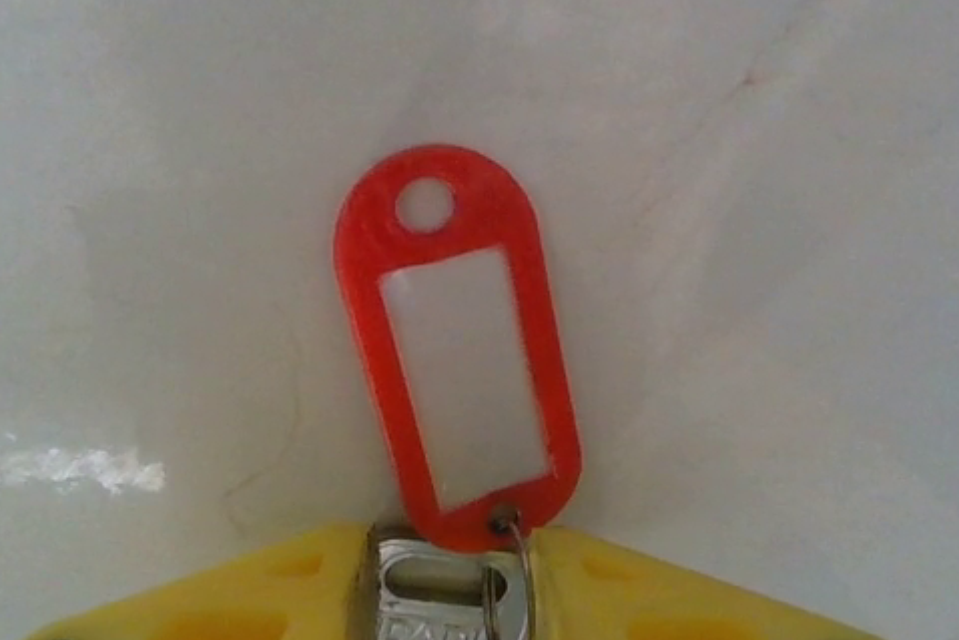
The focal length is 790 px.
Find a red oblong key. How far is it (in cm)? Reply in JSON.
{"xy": [494, 219], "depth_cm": 8.4}
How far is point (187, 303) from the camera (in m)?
0.083
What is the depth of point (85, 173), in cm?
7.7
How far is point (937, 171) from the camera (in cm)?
9.0
